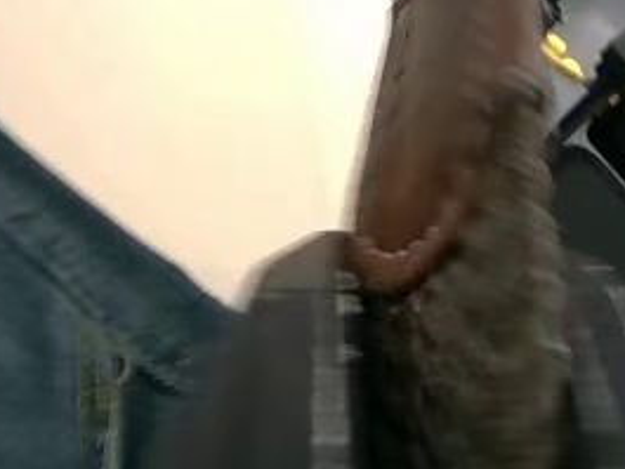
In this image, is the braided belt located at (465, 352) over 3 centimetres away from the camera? Yes.
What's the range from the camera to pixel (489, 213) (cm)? 6.8
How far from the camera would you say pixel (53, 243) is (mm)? 218
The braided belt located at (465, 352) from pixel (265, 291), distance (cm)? 2.0
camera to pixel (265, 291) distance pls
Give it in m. 0.077
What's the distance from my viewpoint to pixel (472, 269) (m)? 0.067
